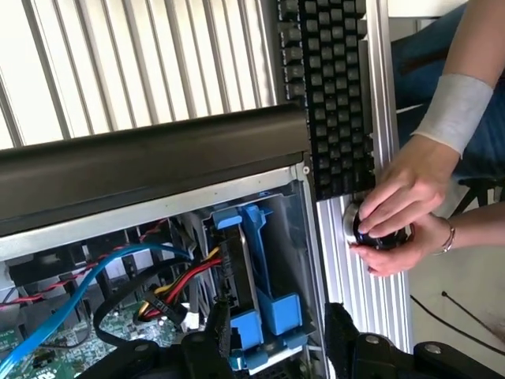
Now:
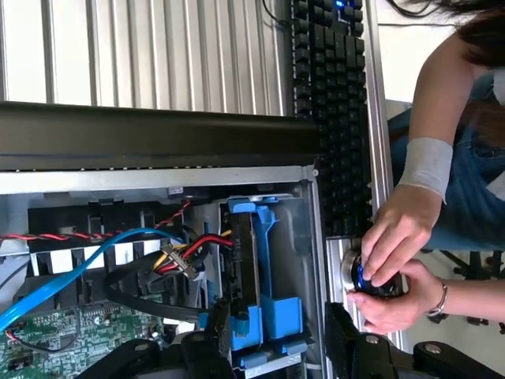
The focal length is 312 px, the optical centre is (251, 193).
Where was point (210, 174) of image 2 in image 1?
[188, 199]
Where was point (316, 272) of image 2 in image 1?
[313, 270]
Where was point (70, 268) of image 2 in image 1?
[63, 293]
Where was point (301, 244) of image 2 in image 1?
[296, 236]
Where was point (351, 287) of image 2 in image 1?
[354, 239]
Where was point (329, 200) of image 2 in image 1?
[327, 160]
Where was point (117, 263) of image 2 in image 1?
[110, 277]
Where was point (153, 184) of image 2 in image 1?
[123, 224]
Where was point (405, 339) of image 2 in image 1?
[406, 277]
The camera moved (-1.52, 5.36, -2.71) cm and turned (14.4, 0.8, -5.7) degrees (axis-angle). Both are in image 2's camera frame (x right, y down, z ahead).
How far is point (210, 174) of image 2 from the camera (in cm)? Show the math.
Match in image 1: (188, 199)
Lens distortion: small
Corrected for the turn = (188, 199) rotated by (-14.4, -0.8, 5.7) degrees = (177, 273)
Disparity in y = 273 - 174 = 99 px
Pixels from centre = 273 - 193 = 80 px
Depth = (focal length * move down - pixels from centre * move ahead) / disparity = (312 * 5.36 - 80 * (-2.71)) / 99 = (1672.32 - (-216.8)) / 99 = 1889.12 / 99 = 19.1 cm
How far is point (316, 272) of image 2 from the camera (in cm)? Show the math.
Match in image 1: (313, 270)
Lens distortion: small
Corrected for the turn = (313, 270) rotated by (-14.4, -0.8, 5.7) degrees = (302, 367)
Disparity in y = 367 - 272 = 95 px
Pixels from centre = 367 - 193 = 174 px
Depth = (focal length * move down - pixels from centre * move ahead) / disparity = (312 * 5.36 - 174 * (-2.71)) / 95 = (1672.32 - (-471.54)) / 95 = 2143.86 / 95 = 22.6 cm
